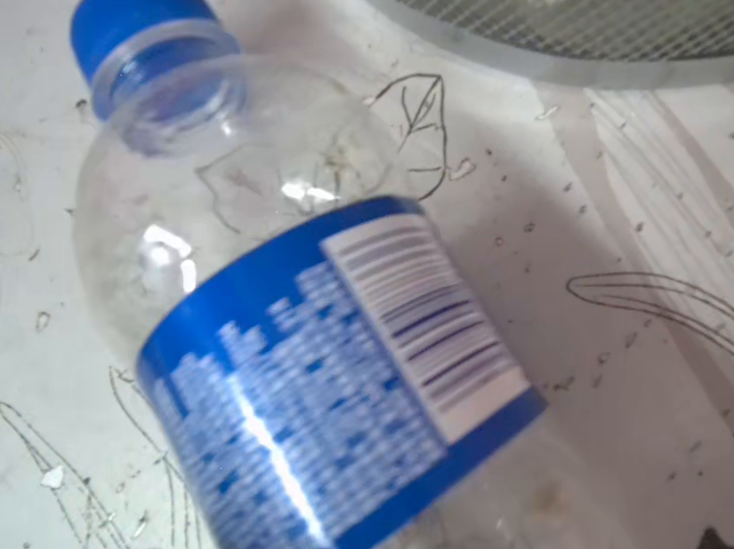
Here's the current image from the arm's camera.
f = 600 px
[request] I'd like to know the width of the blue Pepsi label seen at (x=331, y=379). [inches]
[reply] The blue Pepsi label seen at (x=331, y=379): about 1.9 inches.
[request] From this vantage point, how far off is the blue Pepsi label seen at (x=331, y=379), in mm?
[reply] The camera is 80 millimetres from the blue Pepsi label seen at (x=331, y=379).
